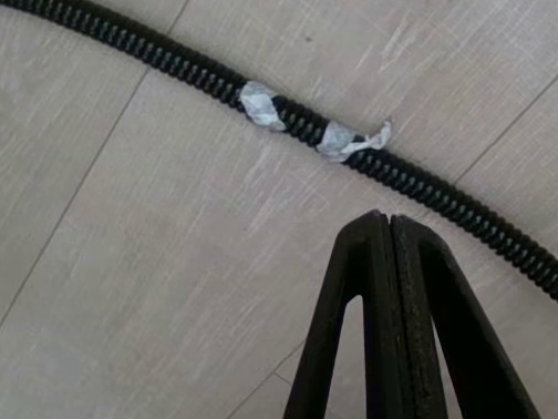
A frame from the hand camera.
Question: From where this photo was taken, how far away is the spot at column 485, row 87?
Answer: Around 17 in.

Question: Looking at this photo, what's the depth of the spot at column 447, row 207?
Answer: Around 17 in.

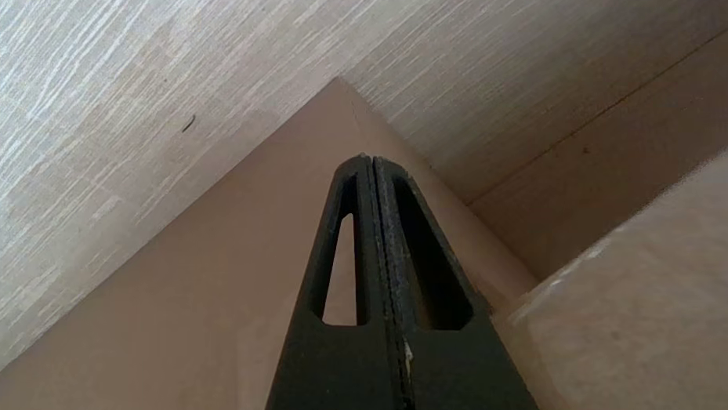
Question: From where this photo was taken, how far away is the spot at column 554, row 124?
Answer: Around 10 in.

Question: Looking at this photo, what's the depth of the spot at column 649, row 134?
Answer: Around 11 in.

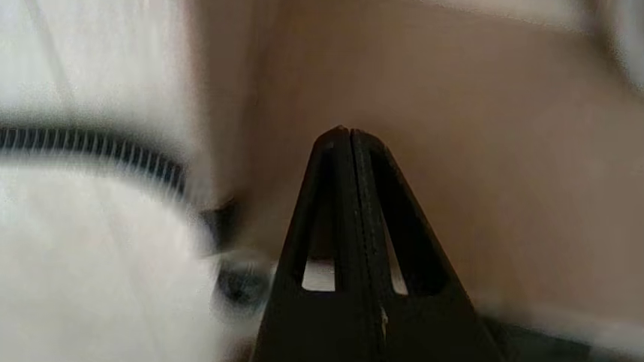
Question: From where this photo was taken, how far away is the spot at column 81, row 115?
Answer: Around 10 in.

Question: Looking at this photo, what's the depth of the spot at column 65, row 122?
Answer: Around 10 in.

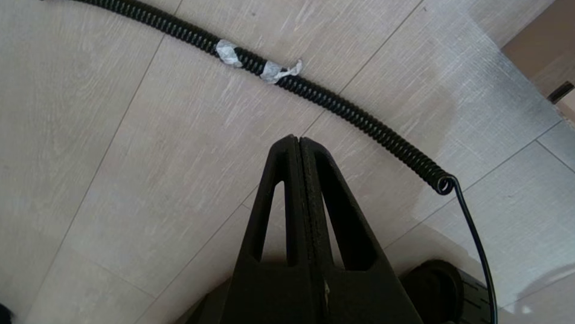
Question: From where this photo was taken, how far away is the spot at column 325, row 104?
Answer: Around 17 in.

Question: Looking at this photo, what's the depth of the spot at column 268, row 45?
Answer: Around 17 in.

